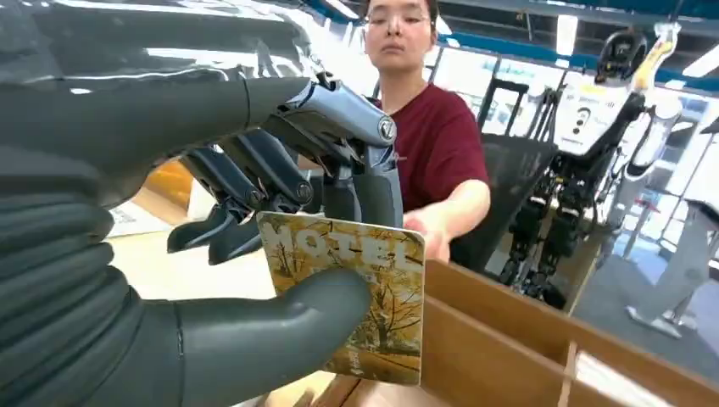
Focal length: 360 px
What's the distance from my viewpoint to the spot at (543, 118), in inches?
59.9 in, roughly.
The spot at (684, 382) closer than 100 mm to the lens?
nope
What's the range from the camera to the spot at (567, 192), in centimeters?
It's about 152.4 cm away.
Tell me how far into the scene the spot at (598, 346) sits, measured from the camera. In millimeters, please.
The spot at (598, 346) sits about 184 mm away.
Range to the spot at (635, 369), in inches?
Around 7.0 in.
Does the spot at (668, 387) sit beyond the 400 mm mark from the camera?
nope
